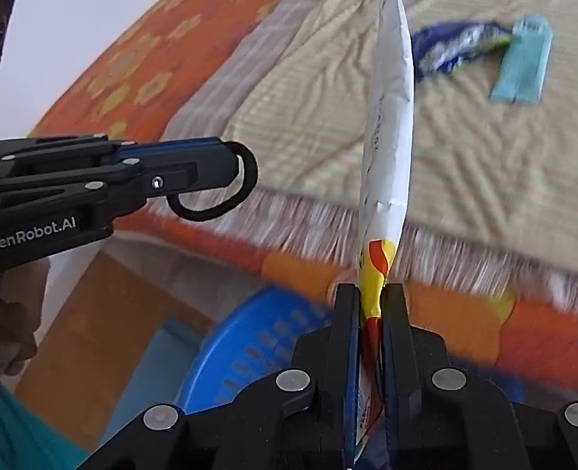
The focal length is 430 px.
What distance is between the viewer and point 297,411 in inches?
3.11

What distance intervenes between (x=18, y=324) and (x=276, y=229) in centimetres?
18.8

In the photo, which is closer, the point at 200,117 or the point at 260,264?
the point at 260,264

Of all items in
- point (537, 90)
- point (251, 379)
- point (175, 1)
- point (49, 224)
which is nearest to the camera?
point (49, 224)

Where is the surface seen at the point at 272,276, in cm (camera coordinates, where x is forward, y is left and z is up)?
(28.5, 1.1, -2.7)

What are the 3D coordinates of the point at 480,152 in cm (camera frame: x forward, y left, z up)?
(25.3, -12.3, 5.2)

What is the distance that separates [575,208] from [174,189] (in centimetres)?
21.5

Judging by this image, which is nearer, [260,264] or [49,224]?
[49,224]

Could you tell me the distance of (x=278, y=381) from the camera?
3.29 inches

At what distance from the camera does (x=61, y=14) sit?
724mm

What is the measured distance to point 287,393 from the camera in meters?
0.080

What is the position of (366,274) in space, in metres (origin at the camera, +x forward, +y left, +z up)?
(0.116, -0.021, -0.011)

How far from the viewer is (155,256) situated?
2.741 feet

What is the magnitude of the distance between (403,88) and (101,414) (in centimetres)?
77.7

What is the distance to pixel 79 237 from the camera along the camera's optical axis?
0.131m

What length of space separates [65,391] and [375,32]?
2.757ft

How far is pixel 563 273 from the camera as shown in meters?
0.199

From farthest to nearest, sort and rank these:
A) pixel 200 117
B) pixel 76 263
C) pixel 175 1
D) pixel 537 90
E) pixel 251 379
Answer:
pixel 76 263 → pixel 175 1 → pixel 200 117 → pixel 251 379 → pixel 537 90

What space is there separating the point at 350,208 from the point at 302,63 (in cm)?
18.6

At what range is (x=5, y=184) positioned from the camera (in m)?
0.132

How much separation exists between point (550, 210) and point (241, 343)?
261 mm

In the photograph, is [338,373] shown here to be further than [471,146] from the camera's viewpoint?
No

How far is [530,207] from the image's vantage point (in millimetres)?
221
